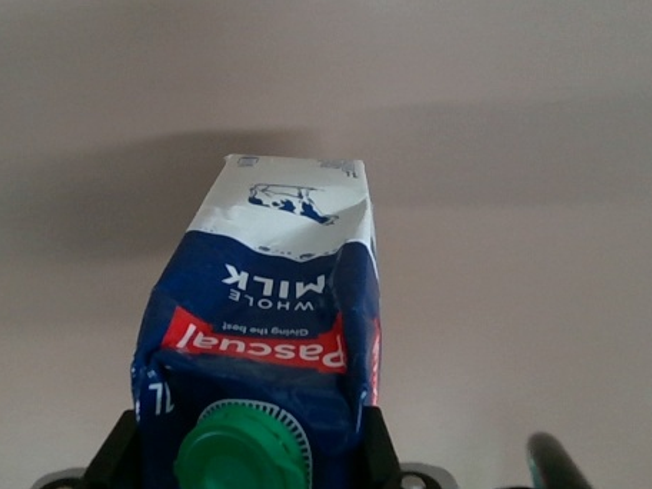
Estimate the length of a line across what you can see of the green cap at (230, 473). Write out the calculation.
Actual span ~ 3.1 cm
Edges: (176, 473), (309, 473)
Span in pixels = 309 - 176 = 133 px
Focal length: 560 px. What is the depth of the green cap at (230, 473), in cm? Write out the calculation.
Depth = focal length * actual span / span in pixels = 560 * 3.1 / 133 = 13.1 cm
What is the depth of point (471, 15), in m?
0.378
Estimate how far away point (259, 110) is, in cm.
40.7
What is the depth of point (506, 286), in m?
0.481
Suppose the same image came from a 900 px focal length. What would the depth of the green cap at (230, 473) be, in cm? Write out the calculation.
Depth = focal length * actual span / span in pixels = 900 * 3.1 / 133 = 21.0 cm
